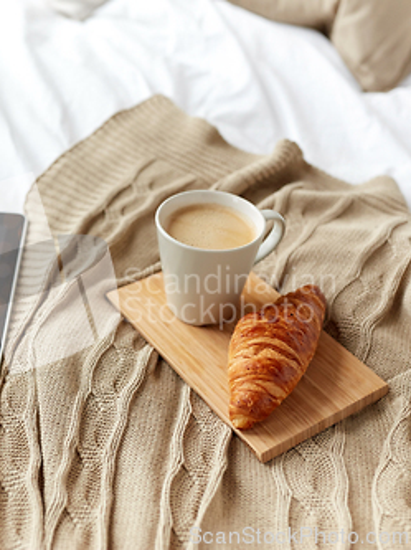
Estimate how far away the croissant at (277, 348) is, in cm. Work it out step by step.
Endpoints: (288, 293), (249, 429)
Actual size ≈ 12.8 cm
Apparent size = √((288 − 249)² + (429 − 293)²) = 141 px
Focal length ≈ 580 px
Distance = focal length × actual size ÷ apparent size = 580 × 12.8 ÷ 141 = 52.7 cm
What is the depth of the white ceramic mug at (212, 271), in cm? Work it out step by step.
Endpoints: (216, 190), (216, 324)
Actual size ≈ 13.6 cm
Apparent size = 324 − 190 = 134 px
Distance = focal length × actual size ÷ apparent size = 580 × 13.6 ÷ 134 = 58.9 cm
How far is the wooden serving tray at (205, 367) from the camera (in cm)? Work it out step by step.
Endpoints: (152, 274), (310, 438)
Actual size ≈ 22.2 cm
Apparent size = √((310 − 152)² + (438 − 274)²) = 228 px
Distance = focal length × actual size ÷ apparent size = 580 × 22.2 ÷ 228 = 56.5 cm
